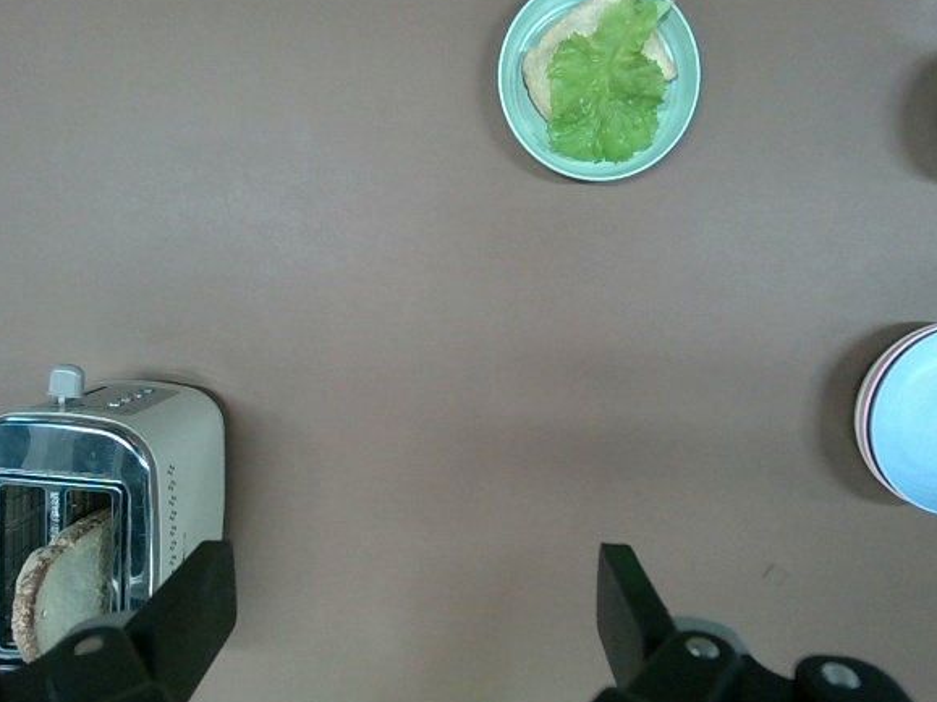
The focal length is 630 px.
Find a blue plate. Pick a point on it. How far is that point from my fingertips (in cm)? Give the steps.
Where the fingertips would meet: at (415, 582), depth ≈ 16.4 cm
Blue plate: at (923, 440), depth ≈ 65.8 cm
Forward = object depth - fingertip depth = 65.8 - 16.4 = 49.4 cm
Right of the fingertips ≈ 50.6 cm
Down from the fingertips ≈ 3.9 cm
Total distance = √(forward² + right² + down²) = √(49.4² + 50.6² + 3.9²) = 70.8 cm
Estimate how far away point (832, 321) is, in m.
0.661
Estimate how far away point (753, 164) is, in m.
0.640
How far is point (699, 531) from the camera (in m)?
0.684
